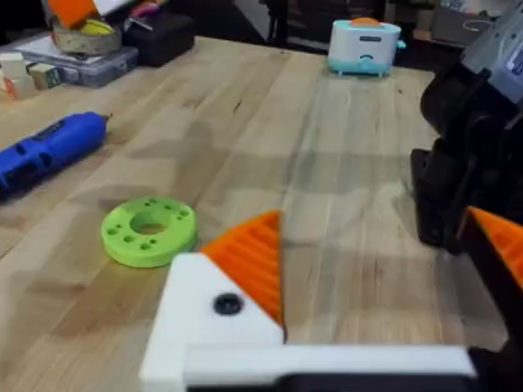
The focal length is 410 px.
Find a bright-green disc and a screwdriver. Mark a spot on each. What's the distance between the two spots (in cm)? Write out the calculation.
Bright-green disc: pixel (147, 230), depth ≈ 40.5 cm
Screwdriver: pixel (19, 164), depth ≈ 42.3 cm
Offset across the image ≈ 15.5 cm
Depth offset = 42.3 − 40.5 = 1.8 cm
Total distance = √(offset across the image² + depth offset²) = √(15.5² + 1.8²) = 15.6 cm
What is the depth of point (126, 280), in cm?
35.5
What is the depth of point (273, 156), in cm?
54.4
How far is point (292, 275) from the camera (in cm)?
37.8
